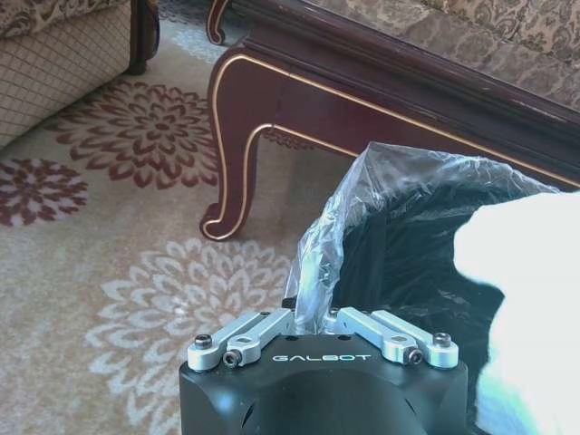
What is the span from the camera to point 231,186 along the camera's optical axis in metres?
0.708

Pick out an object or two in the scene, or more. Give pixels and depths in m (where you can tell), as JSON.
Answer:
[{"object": "shiny crinkled plastic bag", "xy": [362, 194]}, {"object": "curved leg", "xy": [231, 173], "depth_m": 0.689}]

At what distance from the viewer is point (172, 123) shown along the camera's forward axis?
43.20 inches

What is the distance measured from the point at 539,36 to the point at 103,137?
222.5 cm

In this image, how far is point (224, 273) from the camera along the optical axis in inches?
29.42

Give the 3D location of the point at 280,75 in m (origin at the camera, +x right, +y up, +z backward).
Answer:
(-0.016, 0.230, -0.553)

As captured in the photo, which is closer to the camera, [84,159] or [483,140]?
[483,140]

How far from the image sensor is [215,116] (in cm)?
61.4

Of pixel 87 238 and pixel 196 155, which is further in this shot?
pixel 196 155

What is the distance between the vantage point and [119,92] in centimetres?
112.8

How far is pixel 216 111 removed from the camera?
0.609 m

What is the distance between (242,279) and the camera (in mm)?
750

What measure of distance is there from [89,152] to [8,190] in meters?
0.207

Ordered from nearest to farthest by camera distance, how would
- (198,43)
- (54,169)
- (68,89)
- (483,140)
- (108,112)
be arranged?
(483,140) → (54,169) → (68,89) → (108,112) → (198,43)

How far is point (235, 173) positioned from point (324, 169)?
545mm

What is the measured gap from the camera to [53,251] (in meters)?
0.659

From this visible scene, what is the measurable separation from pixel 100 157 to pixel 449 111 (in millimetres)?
796

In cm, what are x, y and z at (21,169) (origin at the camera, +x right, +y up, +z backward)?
(-59.2, 11.7, -77.6)
